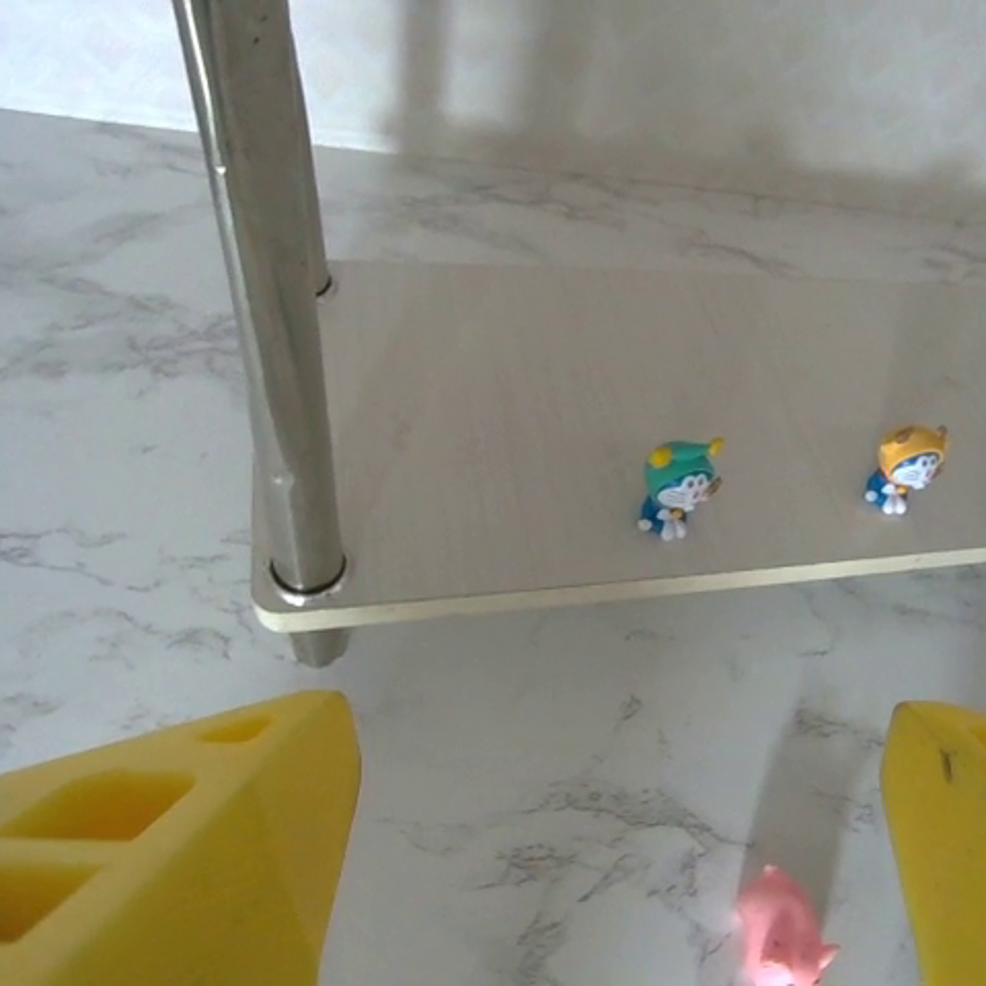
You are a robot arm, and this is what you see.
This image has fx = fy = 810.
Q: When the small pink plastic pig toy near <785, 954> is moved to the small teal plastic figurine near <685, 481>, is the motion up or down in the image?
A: up
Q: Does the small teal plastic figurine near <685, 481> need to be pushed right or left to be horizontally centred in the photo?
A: left
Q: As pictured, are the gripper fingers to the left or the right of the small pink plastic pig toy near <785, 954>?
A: left
